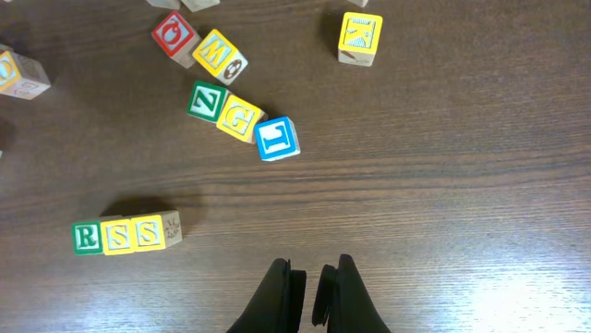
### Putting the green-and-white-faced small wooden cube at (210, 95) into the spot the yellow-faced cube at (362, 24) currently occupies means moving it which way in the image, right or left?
Right.

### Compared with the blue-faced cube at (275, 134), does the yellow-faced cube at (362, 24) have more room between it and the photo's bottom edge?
Yes.

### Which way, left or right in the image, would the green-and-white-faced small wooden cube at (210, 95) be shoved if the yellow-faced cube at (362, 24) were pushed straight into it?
Left.

